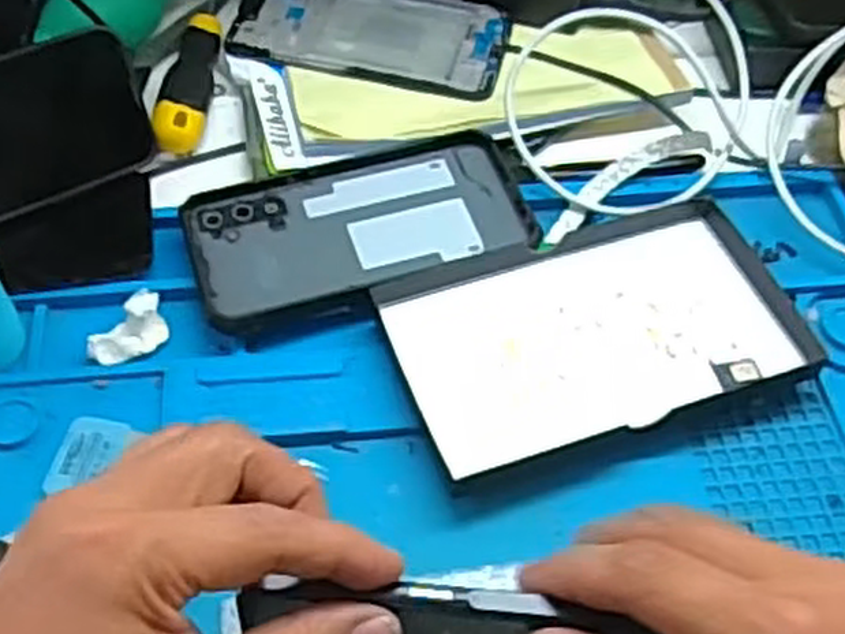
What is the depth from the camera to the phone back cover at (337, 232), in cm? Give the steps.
Opposite edges: (193, 275), (514, 177)
Physical size across the line of sight ≈ 16.4 cm
Apparent size = √((514 − 193)² + (275 − 177)²) = 336 px
Focal length ≈ 1030 px
Depth = focal length × physical size / apparent size = 1030 × 16.4 / 336 = 50.3 cm
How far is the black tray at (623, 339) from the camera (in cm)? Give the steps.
Opposite edges: (407, 389), (778, 284)
Physical size across the line of sight ≈ 17.5 cm
Apparent size = √((778 − 407)² + (389 − 284)²) = 386 px
Depth = focal length × physical size / apparent size = 1030 × 17.5 / 386 = 46.7 cm
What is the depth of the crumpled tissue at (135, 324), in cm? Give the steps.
Opposite edges: (89, 359), (158, 293)
Physical size across the line of sight ≈ 4.4 cm
Apparent size = √((158 − 89)² + (359 − 293)²) = 95 px
Depth = focal length × physical size / apparent size = 1030 × 4.4 / 95 = 47.7 cm
